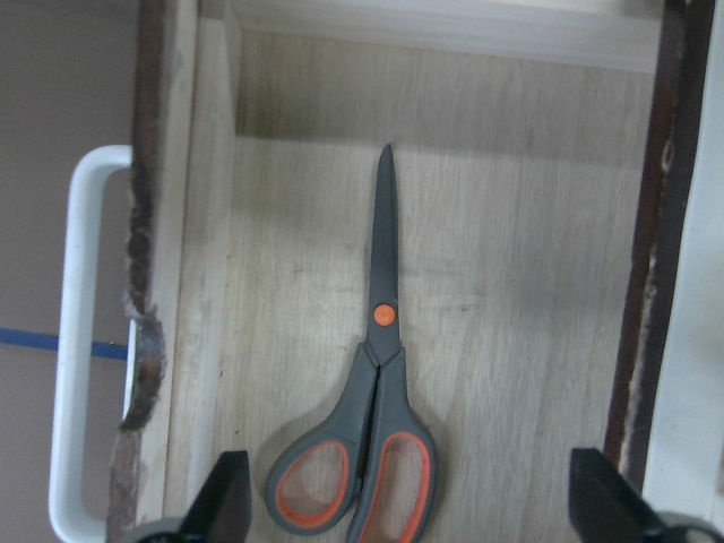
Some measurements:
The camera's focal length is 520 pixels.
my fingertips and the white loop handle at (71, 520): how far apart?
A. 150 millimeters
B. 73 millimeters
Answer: A. 150 millimeters
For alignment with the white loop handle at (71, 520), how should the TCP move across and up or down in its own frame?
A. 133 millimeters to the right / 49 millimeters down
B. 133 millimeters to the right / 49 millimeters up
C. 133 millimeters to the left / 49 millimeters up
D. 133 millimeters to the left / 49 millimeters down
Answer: D. 133 millimeters to the left / 49 millimeters down
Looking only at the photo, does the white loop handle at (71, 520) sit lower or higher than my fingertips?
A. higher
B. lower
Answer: B. lower
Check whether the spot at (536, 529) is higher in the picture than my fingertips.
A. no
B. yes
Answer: A. no
